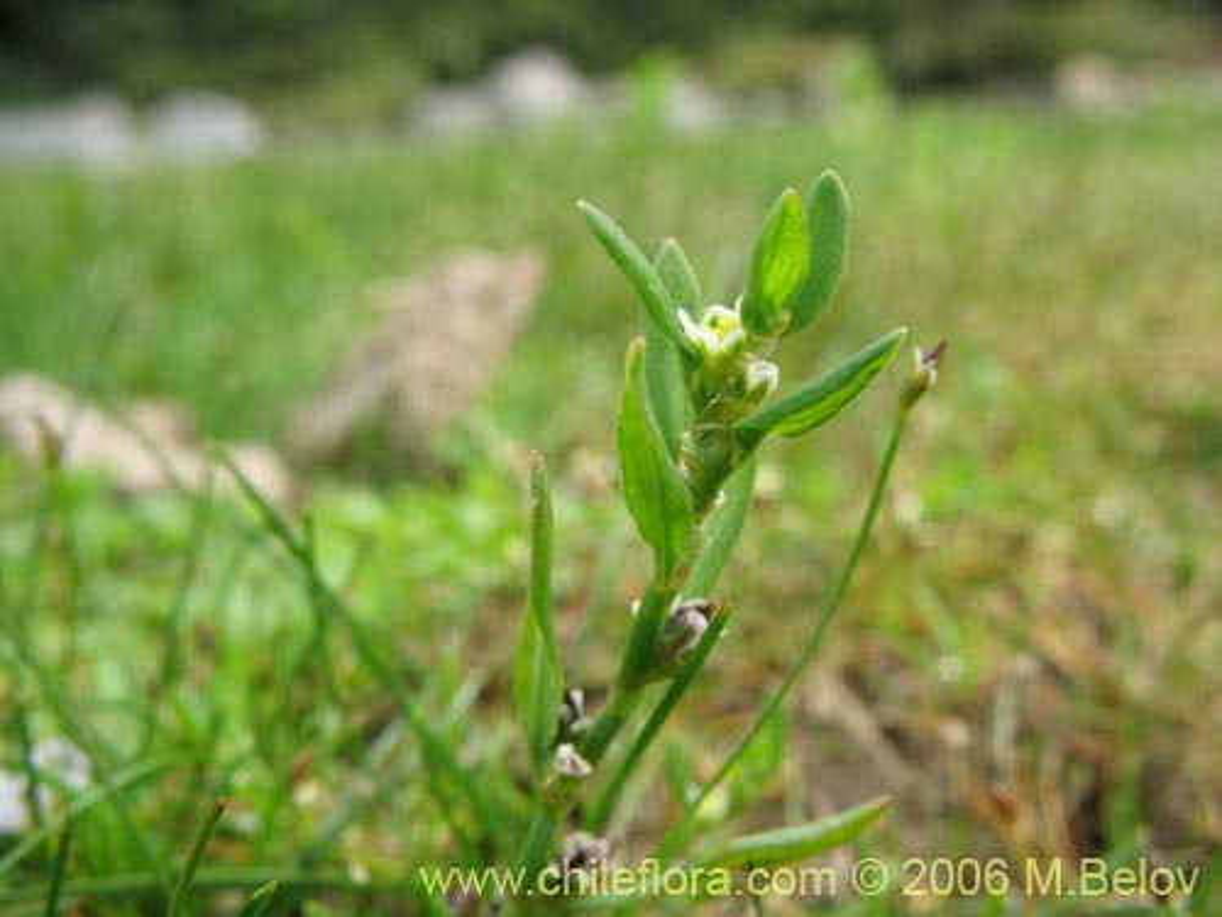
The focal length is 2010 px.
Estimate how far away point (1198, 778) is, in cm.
15.8
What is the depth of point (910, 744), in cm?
16.7
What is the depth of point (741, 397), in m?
0.105
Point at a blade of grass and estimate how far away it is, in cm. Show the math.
Pixel: (802, 656)
Opposite edges: (665, 861), (905, 412)
Size in the image = sqrt((905 - 665)^2 + (861 - 412)^2) = 509 px
True size ≈ 3.0 cm
Depth = focal length * true size / size in the image = 2010 * 3.0 / 509 = 11.8 cm
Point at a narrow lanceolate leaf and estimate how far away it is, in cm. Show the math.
Pixel: (538, 632)
Opposite edges: (538, 456), (538, 776)
Size in the image = 776 - 456 = 320 px
True size ≈ 1.8 cm
Depth = focal length * true size / size in the image = 2010 * 1.8 / 320 = 11.3 cm
